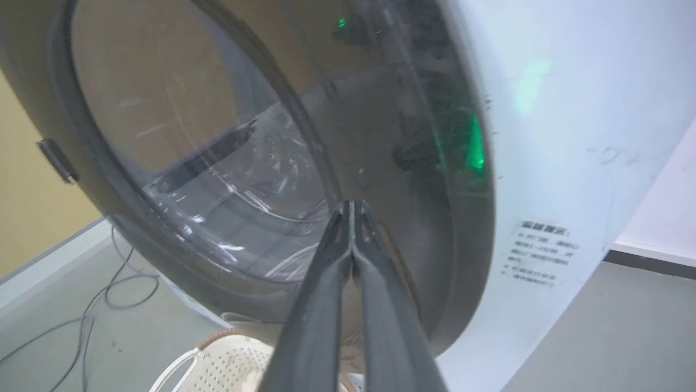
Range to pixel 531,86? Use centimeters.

10 centimeters.

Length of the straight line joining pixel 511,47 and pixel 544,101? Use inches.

1 inch.

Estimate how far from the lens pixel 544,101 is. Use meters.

0.10 meters.

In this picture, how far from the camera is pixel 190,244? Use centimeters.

35 centimeters.

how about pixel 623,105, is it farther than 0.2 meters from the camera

No.

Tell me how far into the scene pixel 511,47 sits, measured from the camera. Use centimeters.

9 centimeters.

